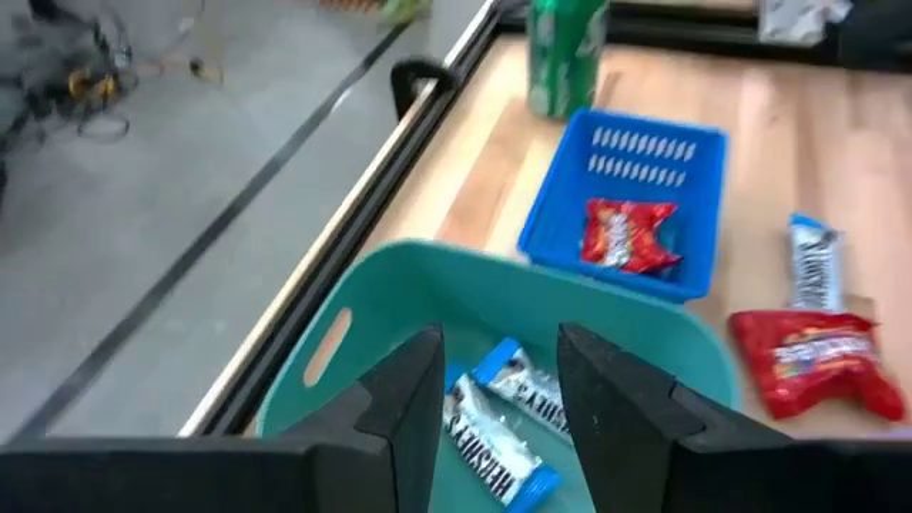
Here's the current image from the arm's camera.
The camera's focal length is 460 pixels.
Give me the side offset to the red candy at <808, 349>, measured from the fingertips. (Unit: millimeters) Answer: Right by 195 mm.
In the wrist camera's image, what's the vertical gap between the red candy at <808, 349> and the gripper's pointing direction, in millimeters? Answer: Down by 86 mm.
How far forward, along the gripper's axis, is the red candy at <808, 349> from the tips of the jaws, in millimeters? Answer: Around 139 mm.
